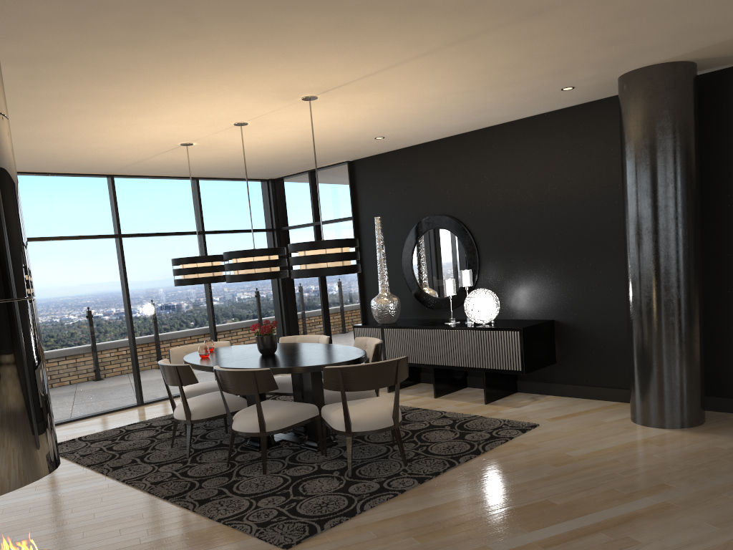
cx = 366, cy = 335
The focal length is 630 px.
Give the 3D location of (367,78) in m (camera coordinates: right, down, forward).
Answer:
(0.01, -1.76, 4.32)

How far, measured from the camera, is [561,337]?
20.3 ft

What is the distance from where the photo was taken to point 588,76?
15.7ft

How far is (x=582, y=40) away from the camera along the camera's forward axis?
154 inches

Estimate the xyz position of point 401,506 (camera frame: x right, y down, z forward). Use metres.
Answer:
(0.21, 1.05, 3.86)

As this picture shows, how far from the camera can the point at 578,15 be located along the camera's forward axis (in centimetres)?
347

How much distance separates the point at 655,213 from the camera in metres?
4.75

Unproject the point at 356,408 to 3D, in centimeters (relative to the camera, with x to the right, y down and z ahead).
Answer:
(-8, 54, 464)

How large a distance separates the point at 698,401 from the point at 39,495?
5.05 meters

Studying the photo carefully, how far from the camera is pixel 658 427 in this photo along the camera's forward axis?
496 cm

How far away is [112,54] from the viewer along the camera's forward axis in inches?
135

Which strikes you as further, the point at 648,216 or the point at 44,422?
the point at 648,216

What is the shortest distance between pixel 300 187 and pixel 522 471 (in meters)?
5.52

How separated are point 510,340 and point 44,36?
431cm

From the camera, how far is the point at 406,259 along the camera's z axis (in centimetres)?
739

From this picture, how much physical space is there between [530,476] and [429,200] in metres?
3.80

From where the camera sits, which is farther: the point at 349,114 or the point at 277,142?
the point at 277,142

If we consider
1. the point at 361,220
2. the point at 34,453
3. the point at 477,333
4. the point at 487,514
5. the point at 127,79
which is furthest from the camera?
the point at 361,220

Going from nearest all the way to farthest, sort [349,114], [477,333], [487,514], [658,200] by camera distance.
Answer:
[487,514] → [658,200] → [349,114] → [477,333]

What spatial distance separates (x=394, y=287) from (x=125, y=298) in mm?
3188

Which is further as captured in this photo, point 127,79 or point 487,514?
point 127,79

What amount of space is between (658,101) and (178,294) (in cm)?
573

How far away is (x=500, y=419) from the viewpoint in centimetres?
557
